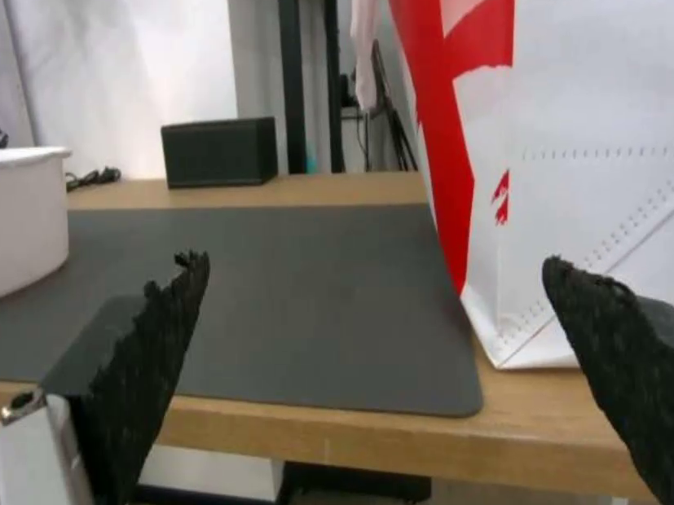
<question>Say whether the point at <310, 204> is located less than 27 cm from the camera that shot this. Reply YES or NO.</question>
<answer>NO.</answer>
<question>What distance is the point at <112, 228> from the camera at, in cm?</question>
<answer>~58.8 cm.</answer>
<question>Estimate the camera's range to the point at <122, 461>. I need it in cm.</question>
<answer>~8.0 cm.</answer>
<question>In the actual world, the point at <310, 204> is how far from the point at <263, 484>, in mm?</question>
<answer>~809 mm.</answer>
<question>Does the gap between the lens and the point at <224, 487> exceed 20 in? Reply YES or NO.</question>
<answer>YES.</answer>
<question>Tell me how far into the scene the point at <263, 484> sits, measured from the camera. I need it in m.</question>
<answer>~1.164 m.</answer>
